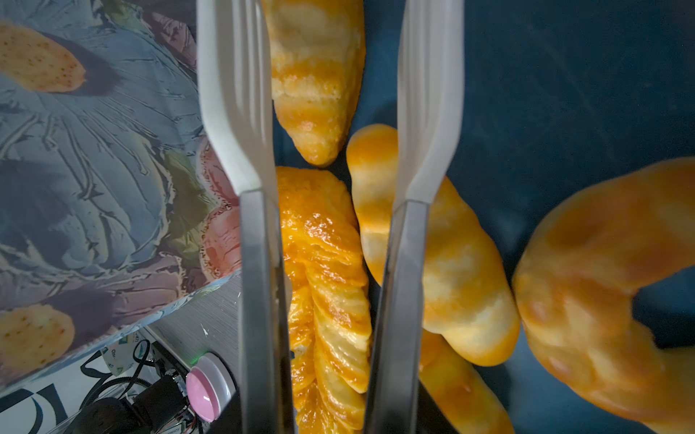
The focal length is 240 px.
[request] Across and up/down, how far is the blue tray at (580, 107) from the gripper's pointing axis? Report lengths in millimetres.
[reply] right: 104, then up: 81
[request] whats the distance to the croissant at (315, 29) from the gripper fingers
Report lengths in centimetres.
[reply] 13.6
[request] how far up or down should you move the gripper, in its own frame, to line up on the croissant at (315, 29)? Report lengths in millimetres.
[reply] up: 111
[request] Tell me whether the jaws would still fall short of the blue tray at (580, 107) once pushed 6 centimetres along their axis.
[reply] no
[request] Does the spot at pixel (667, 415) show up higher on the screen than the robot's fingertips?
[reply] no
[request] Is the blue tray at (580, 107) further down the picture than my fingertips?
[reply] no
